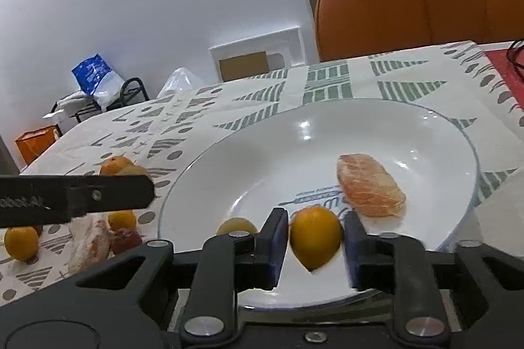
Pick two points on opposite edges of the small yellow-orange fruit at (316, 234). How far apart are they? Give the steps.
True size: about 1.9 cm
Edges: (292, 250), (338, 220)
Size in the image = sqrt((338 - 292)^2 + (250 - 220)^2) = 55 px
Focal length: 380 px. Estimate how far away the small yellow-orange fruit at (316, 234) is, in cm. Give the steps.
Distance from the camera = focal length * true size / size in the image = 380 * 1.9 / 55 = 13.1 cm
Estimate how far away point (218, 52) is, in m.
1.775
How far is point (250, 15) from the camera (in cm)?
171.6
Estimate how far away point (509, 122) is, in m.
0.272
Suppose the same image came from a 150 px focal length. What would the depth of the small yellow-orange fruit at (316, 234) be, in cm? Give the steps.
Distance from the camera = focal length * true size / size in the image = 150 * 1.9 / 55 = 5.2 cm
